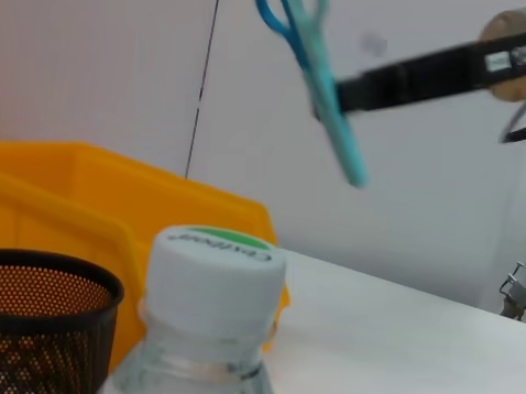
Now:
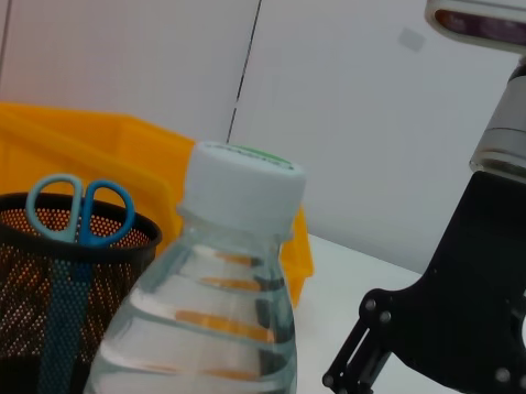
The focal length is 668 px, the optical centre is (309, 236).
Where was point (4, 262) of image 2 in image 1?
out of view
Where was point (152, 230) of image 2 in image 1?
[112, 284]
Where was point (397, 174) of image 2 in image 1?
[367, 182]
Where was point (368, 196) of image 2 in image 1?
[338, 206]
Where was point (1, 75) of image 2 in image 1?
out of view
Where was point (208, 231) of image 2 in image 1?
[177, 340]
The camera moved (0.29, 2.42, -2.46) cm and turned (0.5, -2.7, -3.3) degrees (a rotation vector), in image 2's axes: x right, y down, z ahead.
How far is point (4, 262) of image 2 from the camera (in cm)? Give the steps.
Same point in image 1: out of view, so can't triangulate
Depth by eye ≈ 29.9 cm
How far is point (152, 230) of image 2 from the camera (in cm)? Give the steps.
Same point in image 1: (112, 284)
Lens distortion: small
Without the rotation = (112, 284) rotated by (-0.5, 2.7, 3.3) degrees = (143, 279)
Disparity in y = 279 - 230 = 49 px
Pixels from centre = 279 - 236 = 43 px
Depth = (focal length × move down - pixels from centre × move ahead) / disparity = (668 × 2.42 - 43 × (-2.46)) / 49 = (1616.56 - (-105.78)) / 49 = 1722.34 / 49 = 35.1 cm
